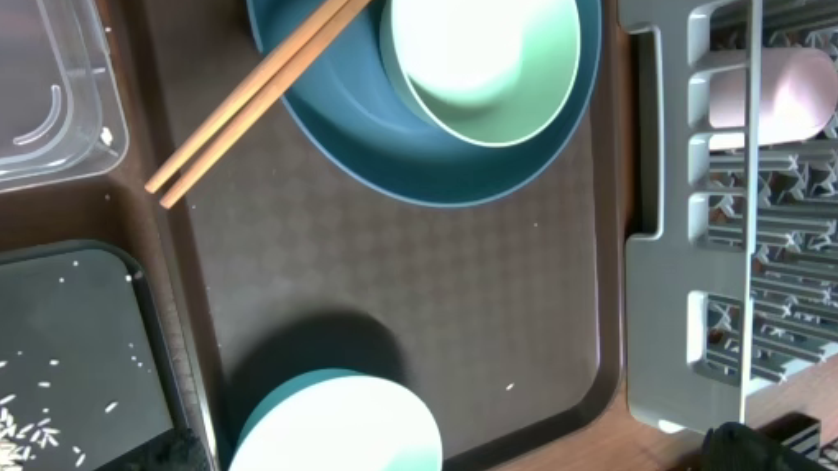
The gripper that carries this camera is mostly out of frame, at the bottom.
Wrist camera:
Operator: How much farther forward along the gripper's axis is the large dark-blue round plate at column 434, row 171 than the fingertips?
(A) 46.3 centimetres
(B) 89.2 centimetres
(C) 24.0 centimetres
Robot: C
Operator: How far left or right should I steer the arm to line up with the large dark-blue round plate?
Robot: 1.0 centimetres left
